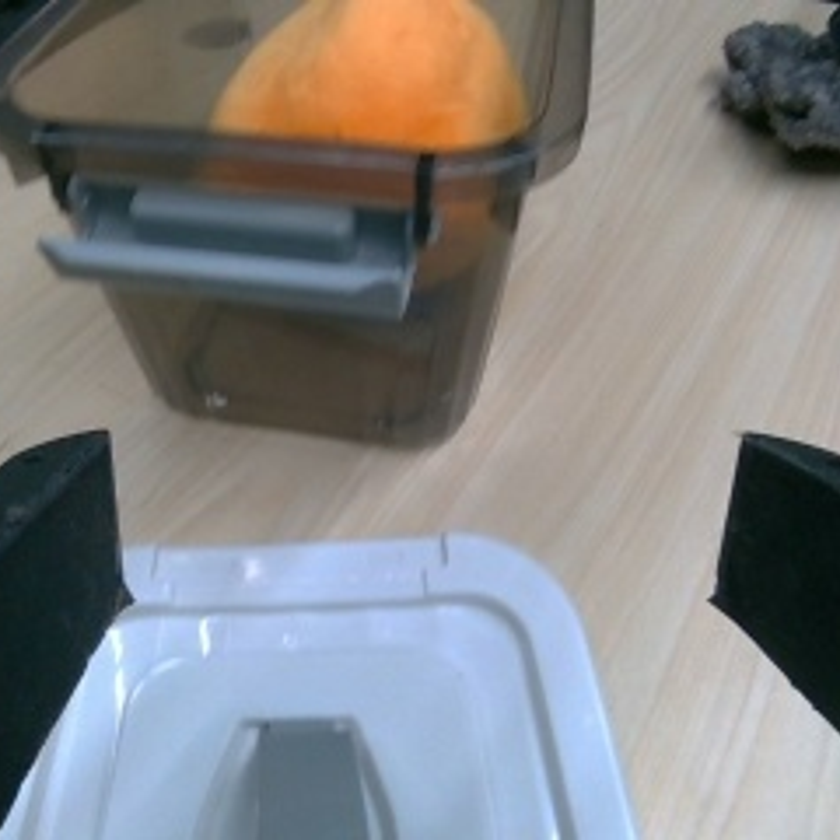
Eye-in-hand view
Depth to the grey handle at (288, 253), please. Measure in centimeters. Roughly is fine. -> 19 centimeters
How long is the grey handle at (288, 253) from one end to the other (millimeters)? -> 88 millimeters
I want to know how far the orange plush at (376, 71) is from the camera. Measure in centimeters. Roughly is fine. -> 26 centimeters
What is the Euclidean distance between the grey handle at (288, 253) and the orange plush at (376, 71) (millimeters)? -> 109 millimeters
